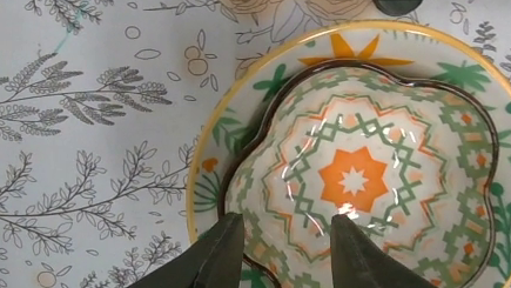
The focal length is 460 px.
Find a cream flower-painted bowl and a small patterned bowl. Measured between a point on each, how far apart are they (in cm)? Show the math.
Cream flower-painted bowl: pixel (415, 52), depth ≈ 14.8 cm
Small patterned bowl: pixel (360, 142), depth ≈ 18.8 cm
Difference in the image plane ≈ 3.0 cm
Depth difference = 18.8 − 14.8 = 4.0 cm
Straight-line distance = √(difference in the image plane² + depth difference²) = √(3.0² + 4.0²) = 5.0 cm
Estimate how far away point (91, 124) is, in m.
0.213
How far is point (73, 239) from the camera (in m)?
0.224
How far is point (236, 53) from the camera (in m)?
0.209
